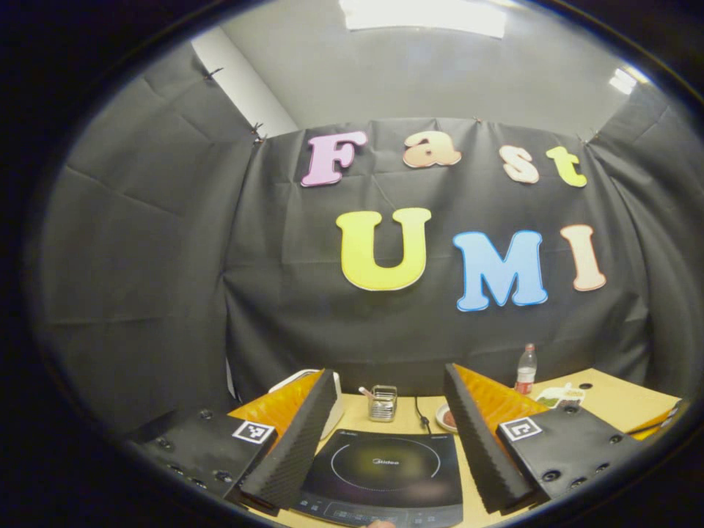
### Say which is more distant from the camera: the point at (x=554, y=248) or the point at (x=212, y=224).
The point at (x=212, y=224)

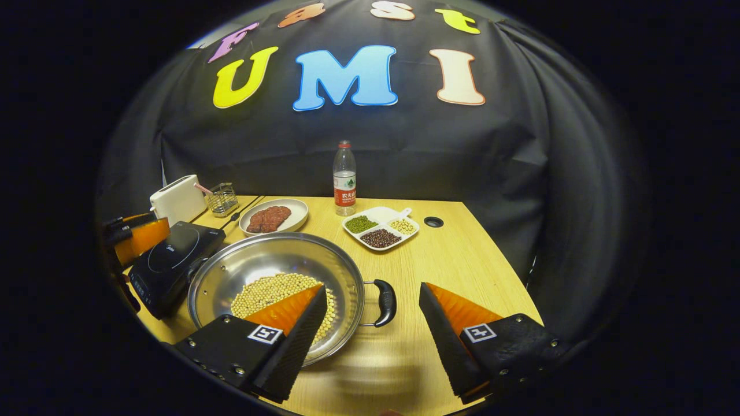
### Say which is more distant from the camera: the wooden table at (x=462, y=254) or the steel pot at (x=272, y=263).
The wooden table

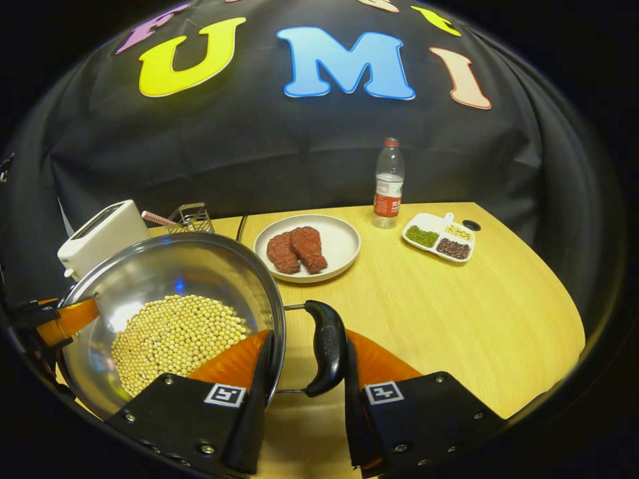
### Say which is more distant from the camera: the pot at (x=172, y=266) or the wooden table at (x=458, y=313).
The wooden table

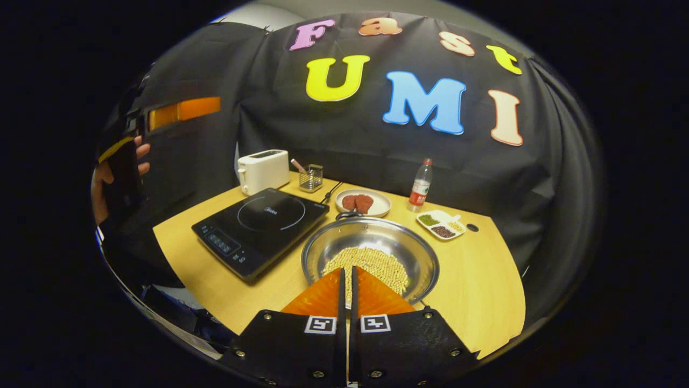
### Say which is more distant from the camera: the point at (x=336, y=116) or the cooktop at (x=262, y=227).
The point at (x=336, y=116)

